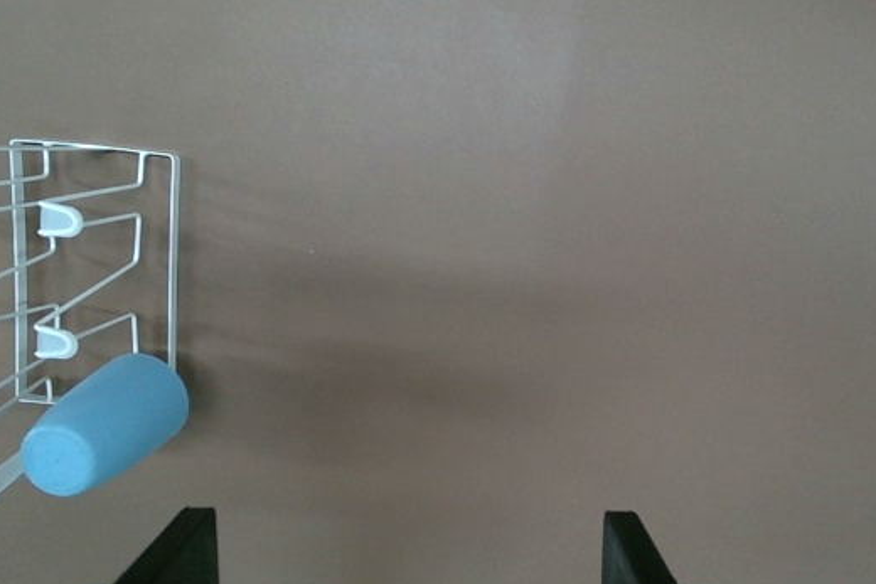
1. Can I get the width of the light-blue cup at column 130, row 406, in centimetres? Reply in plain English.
Edge to edge, the light-blue cup at column 130, row 406 spans 7 centimetres.
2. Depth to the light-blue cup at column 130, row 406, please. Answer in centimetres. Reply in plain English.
In camera coordinates, the light-blue cup at column 130, row 406 has a depth of 48 centimetres.
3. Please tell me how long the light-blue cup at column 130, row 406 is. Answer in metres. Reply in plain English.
At full length, the light-blue cup at column 130, row 406 measures close to 0.13 metres.
